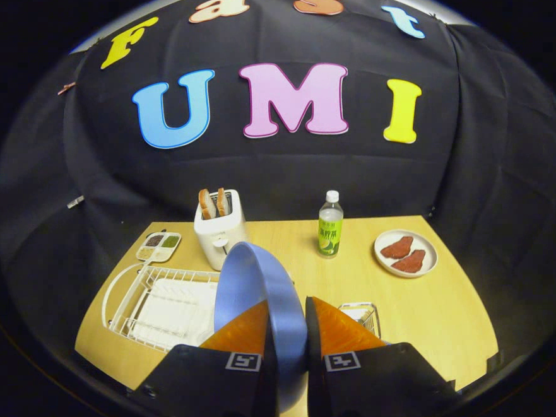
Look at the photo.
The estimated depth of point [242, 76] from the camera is 48.4 cm.
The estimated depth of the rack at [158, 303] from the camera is 39.0 cm.
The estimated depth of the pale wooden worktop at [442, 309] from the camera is 30.4 cm.
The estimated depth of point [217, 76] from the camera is 48.3 cm.
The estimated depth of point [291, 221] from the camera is 69.3 cm.
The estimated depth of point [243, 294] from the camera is 20.2 cm.
